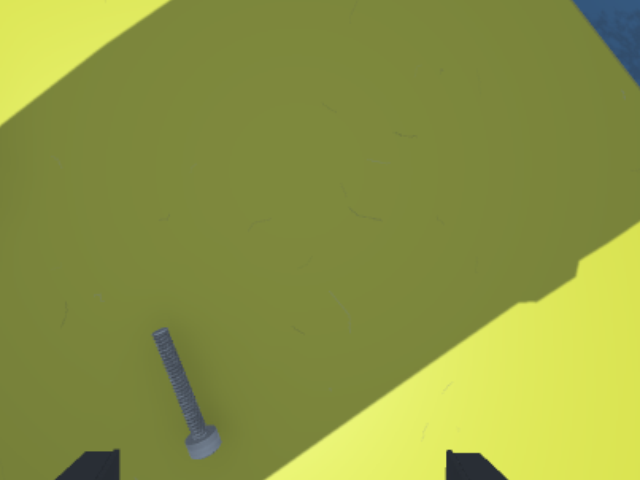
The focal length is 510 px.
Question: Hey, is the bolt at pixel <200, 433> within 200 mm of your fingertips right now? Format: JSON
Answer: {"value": true}

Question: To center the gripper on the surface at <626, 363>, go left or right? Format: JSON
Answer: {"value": "right"}

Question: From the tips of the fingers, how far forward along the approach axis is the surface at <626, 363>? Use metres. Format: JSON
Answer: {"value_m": 0.076}

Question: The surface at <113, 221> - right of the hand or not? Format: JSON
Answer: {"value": false}

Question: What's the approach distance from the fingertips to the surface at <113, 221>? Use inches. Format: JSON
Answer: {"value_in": 3.2}

